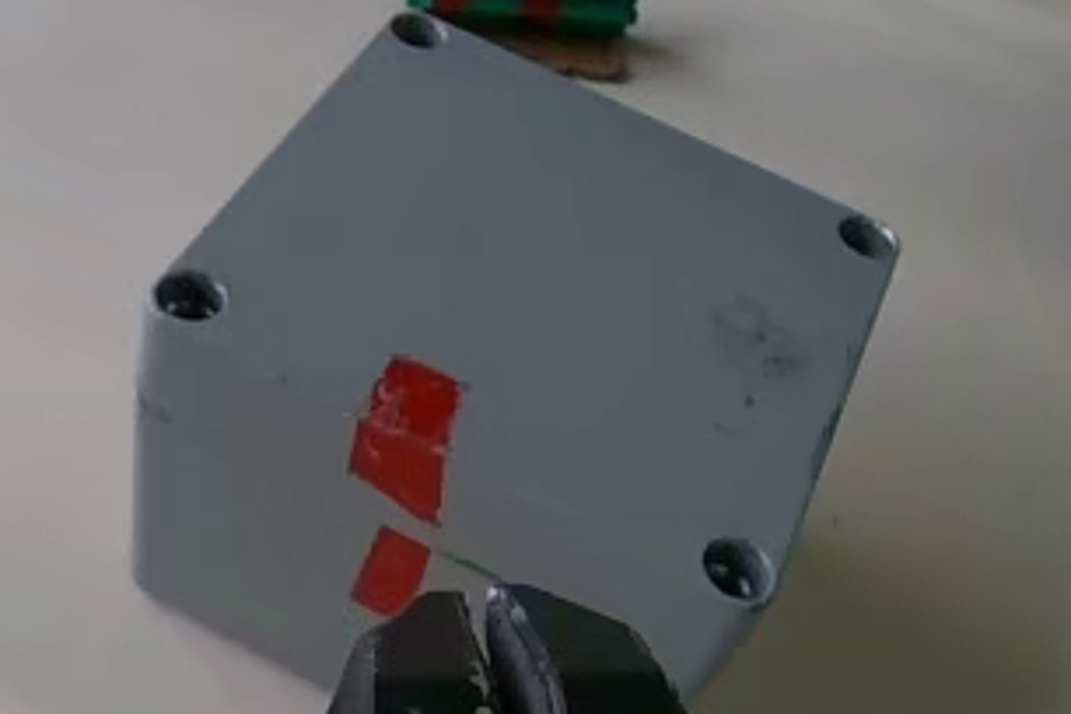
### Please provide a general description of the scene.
A large grey box with a hole at each visible corner of its upper face rests on a pale surface. Dark gripper jaws appear at the bottom of the view, in front of the box. Part of a green object and a piece of brown material are visible behind it.

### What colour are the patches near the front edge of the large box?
The patches are red.

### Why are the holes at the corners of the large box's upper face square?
They are round, not square.

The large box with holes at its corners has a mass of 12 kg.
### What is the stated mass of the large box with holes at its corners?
12 kg.

### Can you estimate how wide the lid seen at column 572, row 274 actually is, in cm?
7.8 cm.

